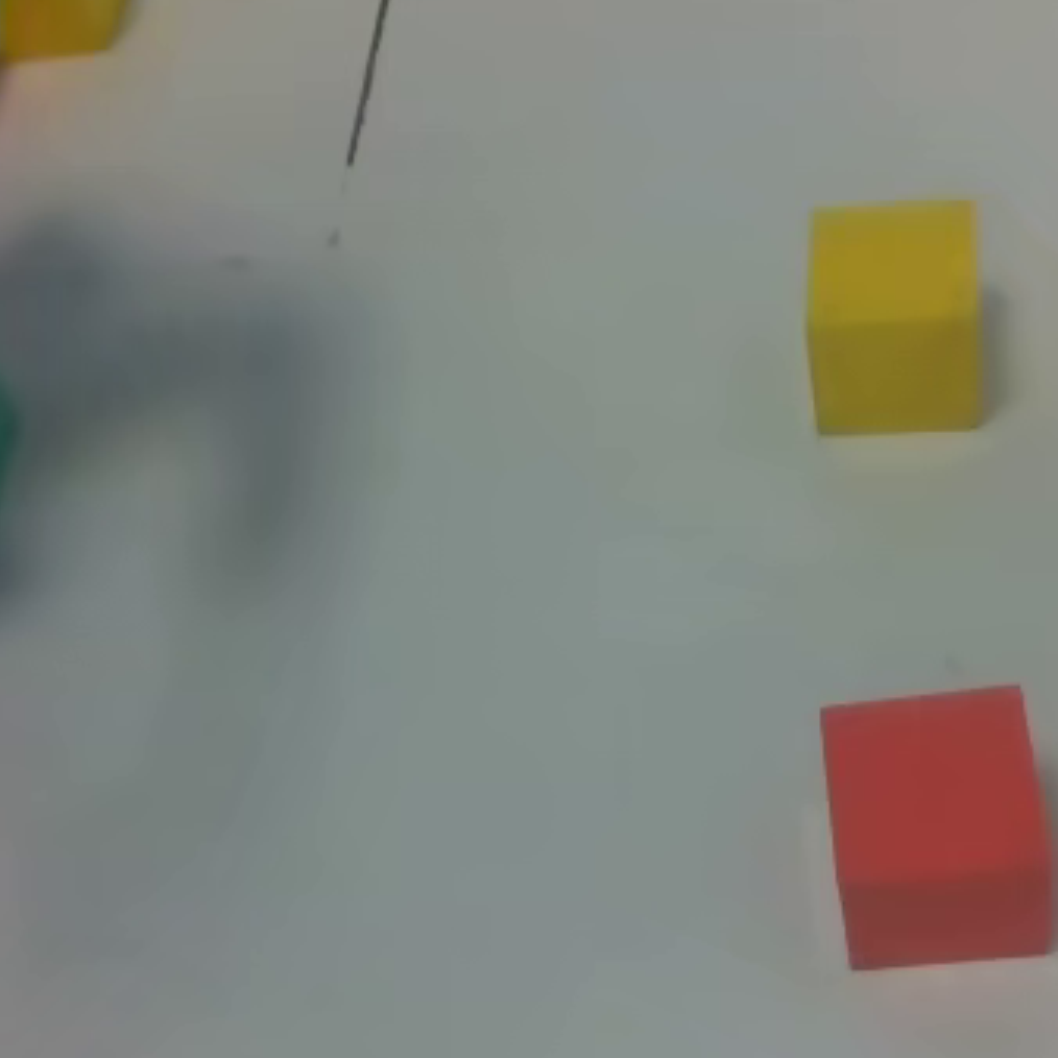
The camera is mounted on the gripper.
To tow the red block near 940,809 closer to the centre of the photo, which side of it should the rope be tied to, left or right?
(A) left (B) right
Answer:
A
The red block near 940,809 should sit in the middle of the final image. Trimming is not allowed, only adding canvas: which side, right or left?
(A) left (B) right
Answer:
B
